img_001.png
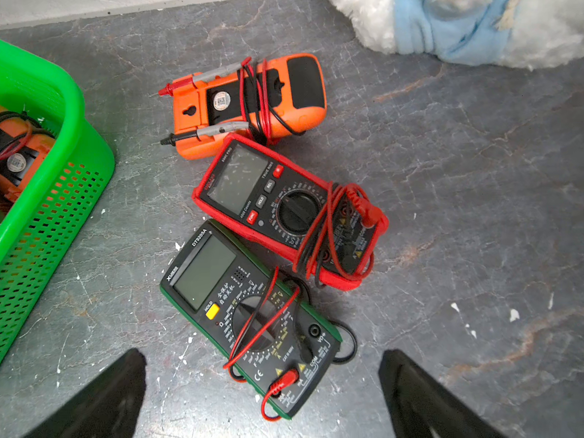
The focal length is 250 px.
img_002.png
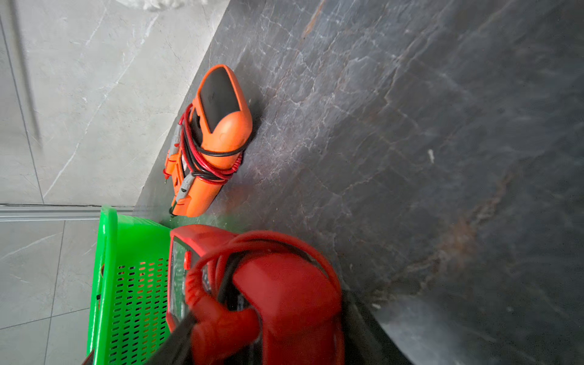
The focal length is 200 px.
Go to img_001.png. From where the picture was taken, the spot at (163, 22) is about 33.8 cm away.
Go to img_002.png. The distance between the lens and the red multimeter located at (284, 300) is 6.2 cm.
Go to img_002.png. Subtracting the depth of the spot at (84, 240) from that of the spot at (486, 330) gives -59.8 cm.
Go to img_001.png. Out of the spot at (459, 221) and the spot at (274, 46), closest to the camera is the spot at (459, 221).
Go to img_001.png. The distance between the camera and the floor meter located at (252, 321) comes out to 20.9 cm.
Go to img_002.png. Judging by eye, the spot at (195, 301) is 7.0 cm from the camera.
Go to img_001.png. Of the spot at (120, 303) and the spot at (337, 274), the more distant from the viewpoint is the spot at (120, 303).
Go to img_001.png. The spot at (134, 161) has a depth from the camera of 29.3 cm.
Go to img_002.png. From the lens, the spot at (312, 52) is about 15.7 cm away.
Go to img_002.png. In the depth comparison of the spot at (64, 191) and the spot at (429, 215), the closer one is the spot at (429, 215).
